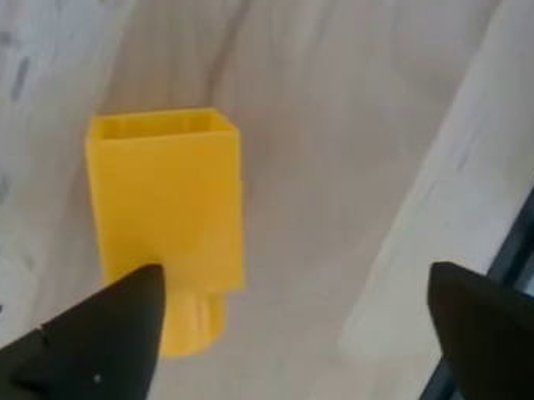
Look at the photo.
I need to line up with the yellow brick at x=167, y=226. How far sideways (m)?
To be in line with the yellow brick at x=167, y=226, the fingertips should slide 0.026 m left.
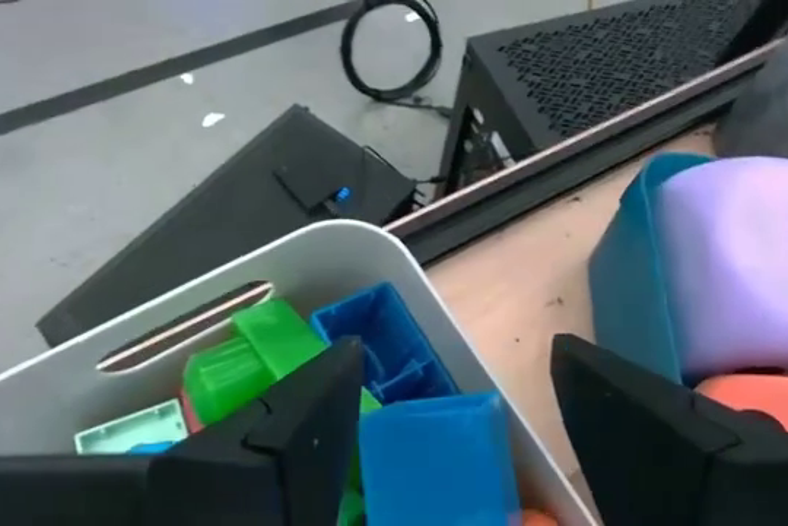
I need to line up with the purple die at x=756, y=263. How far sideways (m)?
To be in line with the purple die at x=756, y=263, the fingertips should slide 0.104 m right.
